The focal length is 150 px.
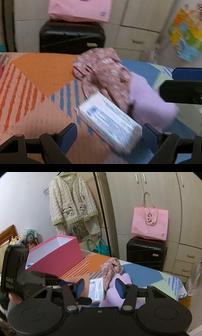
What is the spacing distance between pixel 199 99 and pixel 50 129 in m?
0.17

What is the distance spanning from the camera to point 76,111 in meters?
0.20

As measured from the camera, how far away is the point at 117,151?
164 millimetres

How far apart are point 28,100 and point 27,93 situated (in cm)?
1.4

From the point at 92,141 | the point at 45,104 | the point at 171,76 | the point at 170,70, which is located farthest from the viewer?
the point at 170,70

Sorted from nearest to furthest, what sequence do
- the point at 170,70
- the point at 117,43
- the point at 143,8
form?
the point at 170,70, the point at 143,8, the point at 117,43

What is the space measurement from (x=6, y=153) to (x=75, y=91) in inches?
6.60

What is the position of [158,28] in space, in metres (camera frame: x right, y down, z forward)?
(0.431, -0.412, 1.020)

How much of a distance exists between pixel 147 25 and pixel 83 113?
3.244ft

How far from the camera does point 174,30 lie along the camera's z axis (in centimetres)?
76.8

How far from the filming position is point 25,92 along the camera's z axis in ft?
0.67

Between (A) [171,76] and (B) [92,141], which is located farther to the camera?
(A) [171,76]

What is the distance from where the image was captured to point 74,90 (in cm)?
23.1

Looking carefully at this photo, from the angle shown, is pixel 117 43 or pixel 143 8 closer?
pixel 143 8

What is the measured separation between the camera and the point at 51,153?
0.07m

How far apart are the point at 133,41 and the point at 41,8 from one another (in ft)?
2.25

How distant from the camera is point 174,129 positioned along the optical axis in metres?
0.21

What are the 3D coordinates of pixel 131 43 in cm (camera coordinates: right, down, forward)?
(22.9, -29.5, 107.4)

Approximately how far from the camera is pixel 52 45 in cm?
70.8

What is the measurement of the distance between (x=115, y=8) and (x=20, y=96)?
2.774 feet

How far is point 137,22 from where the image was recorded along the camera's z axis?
37.55 inches

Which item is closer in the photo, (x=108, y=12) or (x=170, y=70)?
(x=170, y=70)

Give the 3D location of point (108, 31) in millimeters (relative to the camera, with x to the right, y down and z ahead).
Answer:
(48, -344, 966)
